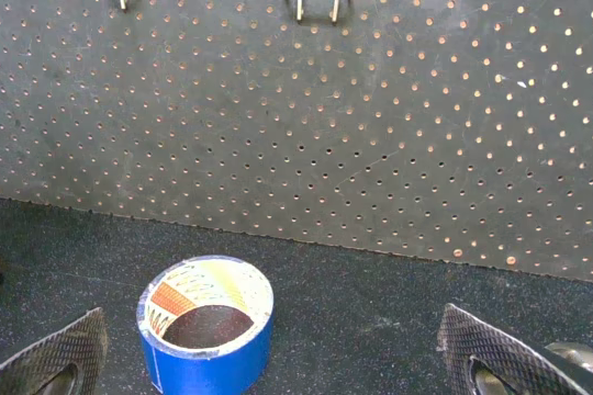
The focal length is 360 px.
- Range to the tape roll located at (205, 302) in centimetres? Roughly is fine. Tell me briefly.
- Around 29 centimetres.
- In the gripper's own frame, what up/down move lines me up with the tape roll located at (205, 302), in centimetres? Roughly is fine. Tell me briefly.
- Move 14 centimetres down.
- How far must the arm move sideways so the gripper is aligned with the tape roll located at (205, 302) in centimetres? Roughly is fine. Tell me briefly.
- Should be 6 centimetres to the left.
